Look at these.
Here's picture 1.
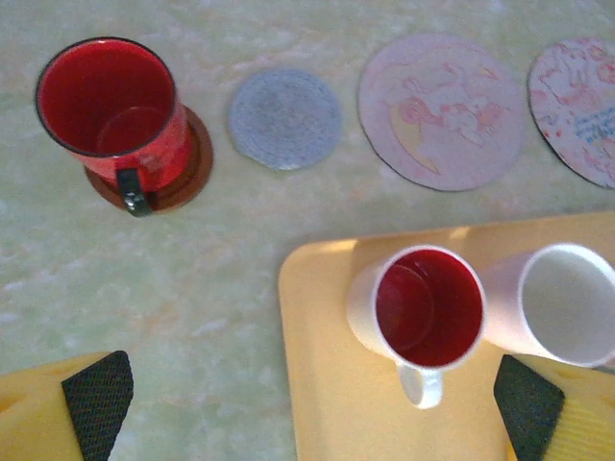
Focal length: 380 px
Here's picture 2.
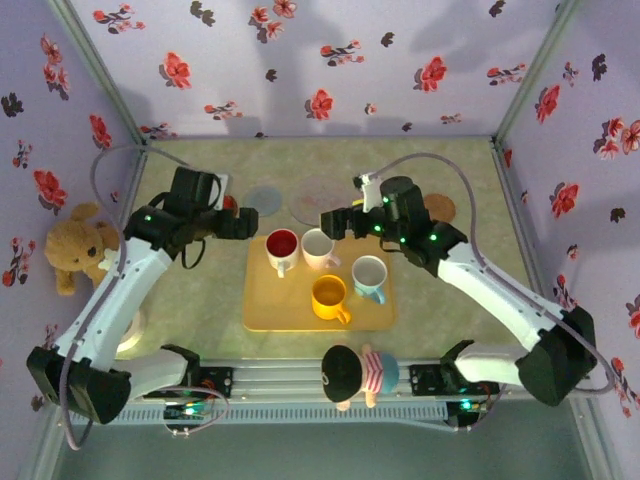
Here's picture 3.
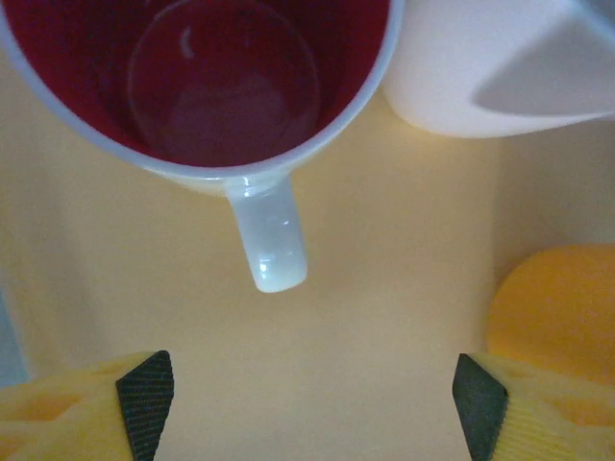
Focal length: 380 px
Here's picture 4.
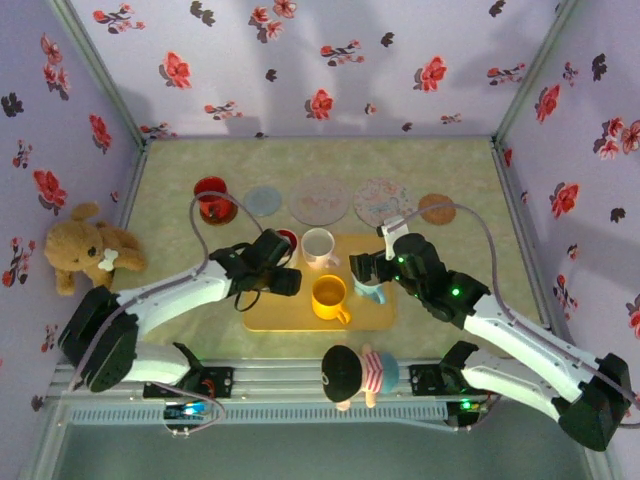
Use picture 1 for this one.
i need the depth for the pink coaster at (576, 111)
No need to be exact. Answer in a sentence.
The distance between the camera and the pink coaster at (576, 111) comes out to 408 millimetres.
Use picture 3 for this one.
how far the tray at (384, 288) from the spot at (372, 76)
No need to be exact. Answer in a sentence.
The distance separating the tray at (384, 288) and the spot at (372, 76) is roughly 105 millimetres.
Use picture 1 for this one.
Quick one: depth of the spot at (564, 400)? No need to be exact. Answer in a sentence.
In camera coordinates, the spot at (564, 400) has a depth of 73 millimetres.
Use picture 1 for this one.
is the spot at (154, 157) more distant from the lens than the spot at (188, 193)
no
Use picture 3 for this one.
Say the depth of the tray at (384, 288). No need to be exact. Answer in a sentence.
Relative to the camera, the tray at (384, 288) sits at a depth of 166 millimetres.
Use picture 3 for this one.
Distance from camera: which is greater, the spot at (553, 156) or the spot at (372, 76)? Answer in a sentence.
Of the spot at (553, 156) and the spot at (372, 76), the one with the larger depth is the spot at (553, 156).
